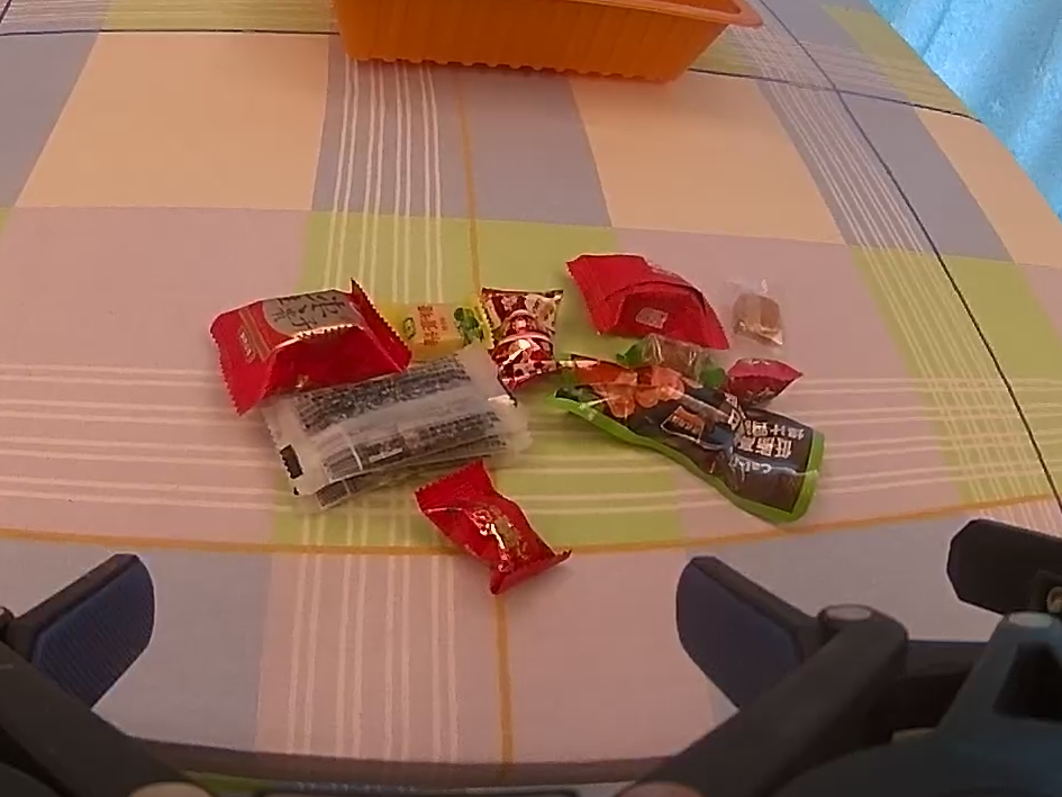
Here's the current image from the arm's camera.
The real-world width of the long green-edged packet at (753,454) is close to 3 cm.
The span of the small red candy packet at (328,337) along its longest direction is 6 cm.
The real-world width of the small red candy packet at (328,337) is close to 4 cm.
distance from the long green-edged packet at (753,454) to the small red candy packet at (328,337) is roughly 17 cm
